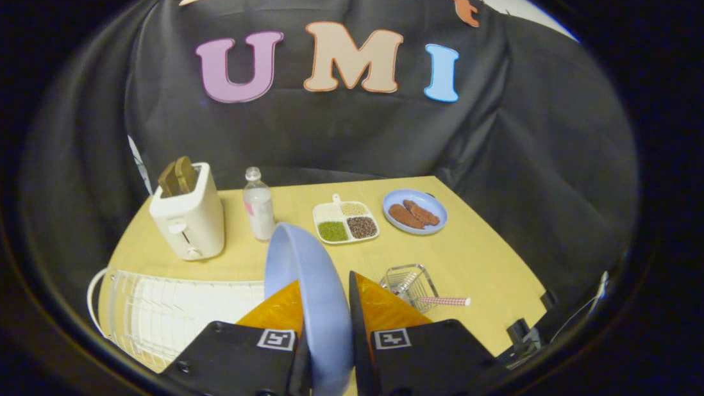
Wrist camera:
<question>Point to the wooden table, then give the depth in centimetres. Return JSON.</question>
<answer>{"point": [486, 263], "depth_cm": 47.3}</answer>
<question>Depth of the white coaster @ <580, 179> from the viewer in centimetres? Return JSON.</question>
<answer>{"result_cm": null}</answer>
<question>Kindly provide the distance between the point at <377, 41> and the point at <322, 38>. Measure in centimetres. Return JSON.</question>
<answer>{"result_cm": 19.3}</answer>
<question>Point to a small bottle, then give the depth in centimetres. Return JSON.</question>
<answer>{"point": [258, 207], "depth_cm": 40.8}</answer>
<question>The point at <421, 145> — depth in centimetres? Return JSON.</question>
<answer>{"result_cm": 82.7}</answer>
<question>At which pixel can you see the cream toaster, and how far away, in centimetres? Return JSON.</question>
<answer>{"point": [188, 217], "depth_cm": 31.4}</answer>
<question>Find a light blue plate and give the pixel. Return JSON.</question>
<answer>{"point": [304, 288]}</answer>
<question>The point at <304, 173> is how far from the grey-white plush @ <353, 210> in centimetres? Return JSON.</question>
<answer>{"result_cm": null}</answer>
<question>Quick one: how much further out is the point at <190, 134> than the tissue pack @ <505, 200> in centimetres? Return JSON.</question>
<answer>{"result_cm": null}</answer>
